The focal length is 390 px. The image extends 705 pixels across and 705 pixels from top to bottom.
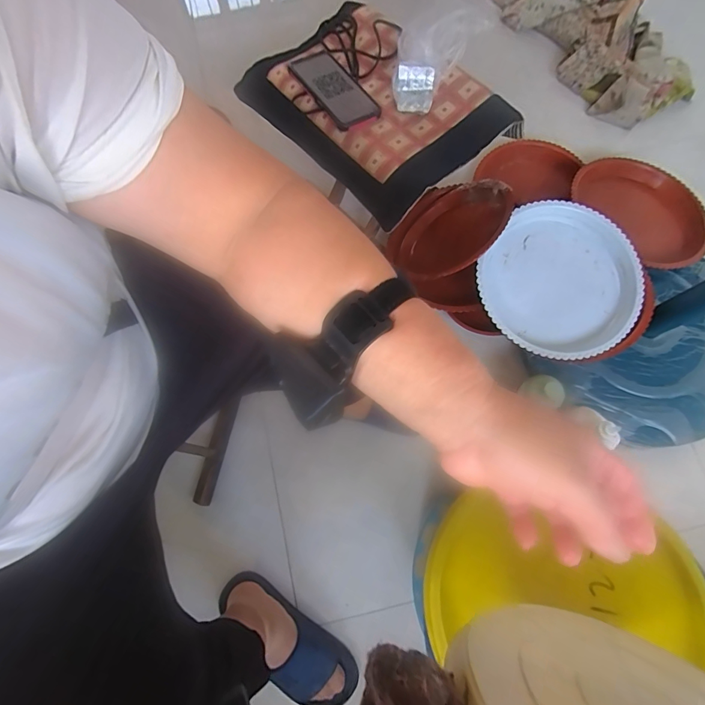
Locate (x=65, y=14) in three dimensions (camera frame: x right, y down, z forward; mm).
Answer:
(-125, -147, 174)

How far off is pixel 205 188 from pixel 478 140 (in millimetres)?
501

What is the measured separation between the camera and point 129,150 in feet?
0.697

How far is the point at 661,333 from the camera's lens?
71.6 cm

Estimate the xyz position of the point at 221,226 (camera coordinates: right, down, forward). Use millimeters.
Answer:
(-87, -84, 262)

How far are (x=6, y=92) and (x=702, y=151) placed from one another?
1227 mm

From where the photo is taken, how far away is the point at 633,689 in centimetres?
29.9

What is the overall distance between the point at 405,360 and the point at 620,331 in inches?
23.52

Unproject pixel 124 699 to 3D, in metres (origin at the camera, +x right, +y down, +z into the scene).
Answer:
(-0.190, 0.290, 0.317)

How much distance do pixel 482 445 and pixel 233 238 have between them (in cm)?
20.9

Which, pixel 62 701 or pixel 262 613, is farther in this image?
pixel 262 613

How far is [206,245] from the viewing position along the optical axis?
0.269 meters

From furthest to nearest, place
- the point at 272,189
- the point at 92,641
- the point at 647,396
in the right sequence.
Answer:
the point at 647,396 > the point at 92,641 > the point at 272,189

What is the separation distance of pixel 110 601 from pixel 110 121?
0.406 m

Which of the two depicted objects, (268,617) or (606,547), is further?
(268,617)

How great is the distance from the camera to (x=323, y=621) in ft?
2.218

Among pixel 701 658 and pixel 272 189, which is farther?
pixel 701 658

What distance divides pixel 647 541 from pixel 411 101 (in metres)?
0.627

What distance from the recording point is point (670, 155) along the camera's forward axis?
2.967 feet

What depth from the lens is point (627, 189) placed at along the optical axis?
86.0 centimetres

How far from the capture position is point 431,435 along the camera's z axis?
249mm

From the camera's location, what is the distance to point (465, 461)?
241 mm

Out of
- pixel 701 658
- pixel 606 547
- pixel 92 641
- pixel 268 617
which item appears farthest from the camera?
pixel 268 617
